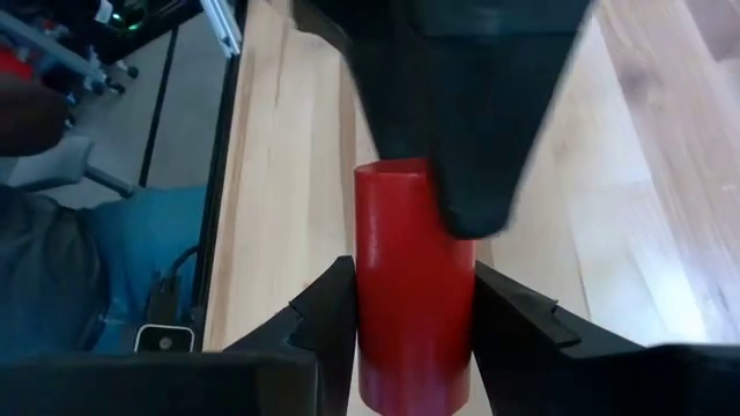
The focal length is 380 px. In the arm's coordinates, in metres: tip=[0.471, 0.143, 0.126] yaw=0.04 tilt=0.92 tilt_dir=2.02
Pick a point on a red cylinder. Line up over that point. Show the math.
Red cylinder: pixel (414, 264)
Spot straight below the gripper: (412, 273)
Gap right in the picture: about 0.012 m
Gap up in the picture: about -0.006 m, ignoring height (the point only appears above the landing spot because of the viewpoint)
Picture right, in the arm's axes = (cos(yaw), sin(yaw)) = (cos(0.04), sin(0.04)) = (0.999, 0.040)
Picture up, in the arm's axes = (-sin(yaw), cos(yaw)) = (-0.040, 0.999)
Move = gap right * picture right + gap up * picture up = 0.012 * (0.999, 0.040) + (-0.006) * (-0.040, 0.999) = (0.012, -0.006) m
Goal = tip + move = (0.471, 0.143) + (0.012, -0.006) = (0.483, 0.137) m
Length of the move = sqrt(0.012^2 + (-0.006)^2) = 0.013 m
Lined up before the move (within 0.02 m)? 0.013 < 0.02, so yes
